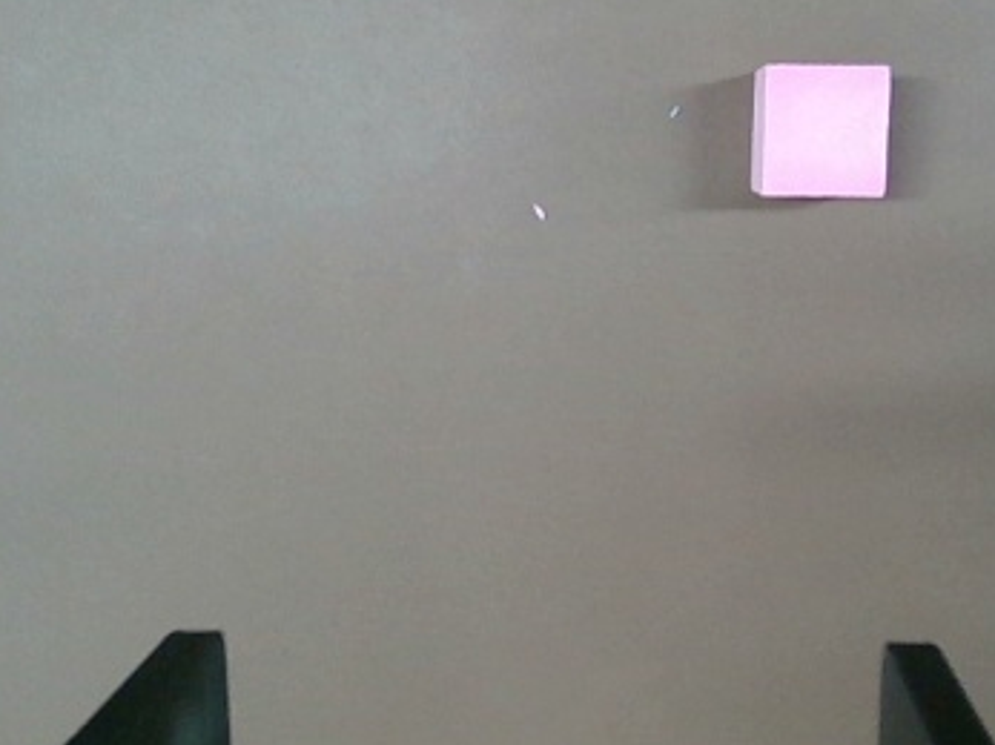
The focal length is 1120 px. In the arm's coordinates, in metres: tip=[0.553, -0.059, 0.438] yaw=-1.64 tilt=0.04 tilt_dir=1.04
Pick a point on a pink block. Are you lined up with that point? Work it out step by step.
Pink block: pixel (824, 116)
Spot straight below the gripper: (634, 334)
Error right in the image ≈ 0.094 m
Error up in the image ≈ 0.112 m
Image right, in the arm's axes = (cos(yaw), sin(yaw)) = (cos(-1.64), sin(-1.64)) = (-0.069, -0.998)
Image up, in the arm's axes = (-sin(yaw), cos(yaw)) = (0.998, -0.069)
Move = error right × image right + error up × image up = 0.094 × (-0.069, -0.998) + 0.112 × (0.998, -0.069) = (0.105, -0.102) m
New position = tip + move = (0.553, -0.059) + (0.105, -0.102) = (0.658, -0.161) m
Length of the move = √(0.105² + (-0.102)²) = 0.146 m
Lined up (within 0.02 m)? 0.146 ≥ 0.02, so no
